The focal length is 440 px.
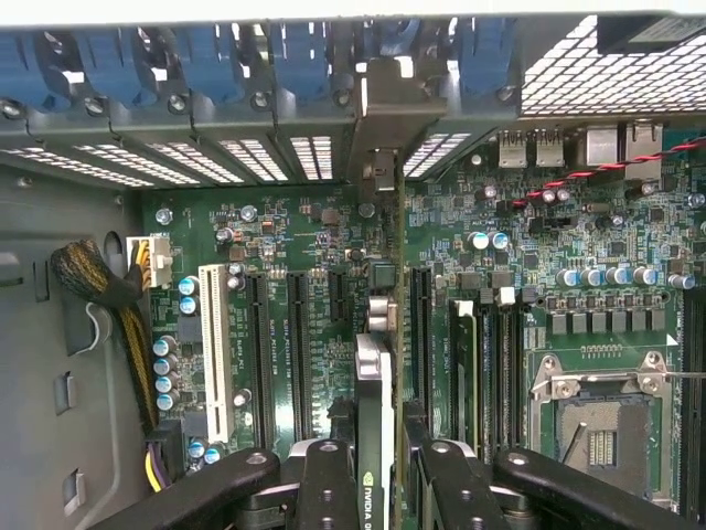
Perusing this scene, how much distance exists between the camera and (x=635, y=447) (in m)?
0.229

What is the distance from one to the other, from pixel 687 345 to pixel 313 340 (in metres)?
0.198

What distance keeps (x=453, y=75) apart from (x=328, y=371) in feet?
0.517

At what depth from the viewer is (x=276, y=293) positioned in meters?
0.220

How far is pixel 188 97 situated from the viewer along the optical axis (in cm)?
10.5

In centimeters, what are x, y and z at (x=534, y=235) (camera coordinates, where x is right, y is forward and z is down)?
(9.4, 22.2, -1.8)

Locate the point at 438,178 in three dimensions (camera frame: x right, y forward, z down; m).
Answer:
(0.043, 0.215, -0.046)

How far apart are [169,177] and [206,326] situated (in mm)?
71

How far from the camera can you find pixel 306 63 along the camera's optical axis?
0.314ft

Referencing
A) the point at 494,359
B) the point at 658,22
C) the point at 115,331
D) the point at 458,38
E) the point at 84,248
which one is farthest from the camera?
the point at 494,359

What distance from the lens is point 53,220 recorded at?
0.156 meters

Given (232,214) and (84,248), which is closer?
(84,248)

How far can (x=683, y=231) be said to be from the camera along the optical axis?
0.224 m

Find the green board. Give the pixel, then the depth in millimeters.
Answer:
(552, 254), 223 millimeters

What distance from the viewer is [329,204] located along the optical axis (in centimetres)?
21.8

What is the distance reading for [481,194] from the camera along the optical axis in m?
0.219

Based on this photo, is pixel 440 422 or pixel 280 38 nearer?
pixel 280 38

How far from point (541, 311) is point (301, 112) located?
0.172 metres
